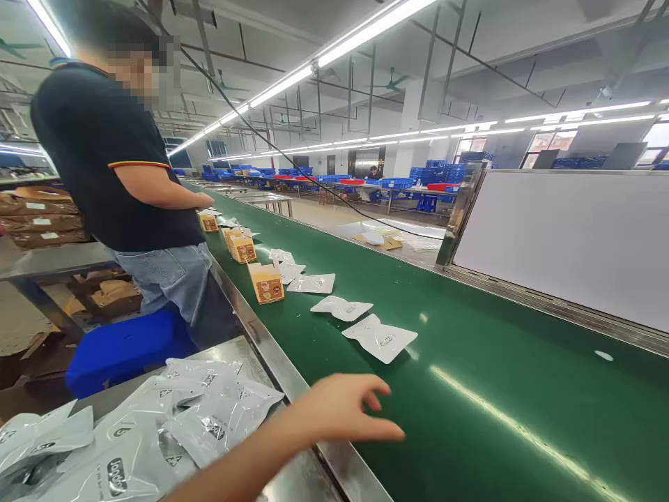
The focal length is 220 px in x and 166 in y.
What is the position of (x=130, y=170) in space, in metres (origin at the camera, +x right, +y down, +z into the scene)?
(-0.503, -0.265, 0.554)

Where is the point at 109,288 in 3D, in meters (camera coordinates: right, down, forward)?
(-1.817, 0.405, 1.791)

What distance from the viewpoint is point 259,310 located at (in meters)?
0.609

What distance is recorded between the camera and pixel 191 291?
854mm

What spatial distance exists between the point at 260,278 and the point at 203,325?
58.0 centimetres

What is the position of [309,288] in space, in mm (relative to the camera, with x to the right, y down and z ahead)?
(-79, 154, 684)

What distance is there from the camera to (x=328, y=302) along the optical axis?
1.926 feet

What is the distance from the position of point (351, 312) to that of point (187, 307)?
73.3 cm

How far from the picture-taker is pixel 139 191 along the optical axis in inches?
23.28

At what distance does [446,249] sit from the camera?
81.1 centimetres

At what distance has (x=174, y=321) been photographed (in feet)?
3.072

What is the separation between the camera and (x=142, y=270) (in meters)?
0.779

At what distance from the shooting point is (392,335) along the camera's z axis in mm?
467

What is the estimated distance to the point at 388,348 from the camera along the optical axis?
43.3cm
